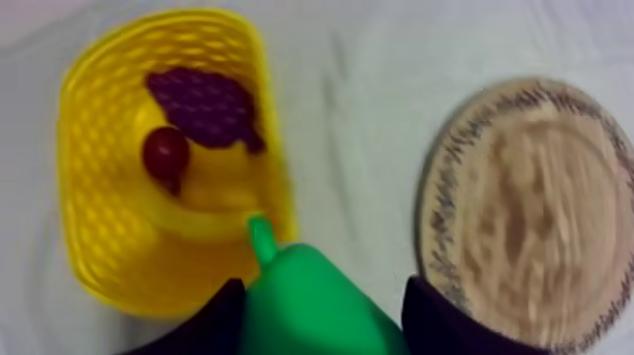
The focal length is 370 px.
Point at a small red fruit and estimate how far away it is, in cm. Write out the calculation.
Pixel: (165, 152)
Opposite edges: (157, 181), (174, 128)
Size in the image = sqrt((174 - 157)^2 + (181 - 128)^2) = 56 px
Actual size: about 5.2 cm
Distance from the camera = focal length * actual size / size in the image = 370 * 5.2 / 56 = 34.4 cm
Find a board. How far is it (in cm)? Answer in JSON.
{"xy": [527, 212], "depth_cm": 33.1}
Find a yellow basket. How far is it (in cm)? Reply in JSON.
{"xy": [93, 241], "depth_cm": 27.4}
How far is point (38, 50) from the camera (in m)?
0.385
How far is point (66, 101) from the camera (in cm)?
26.5
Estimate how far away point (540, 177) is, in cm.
33.4
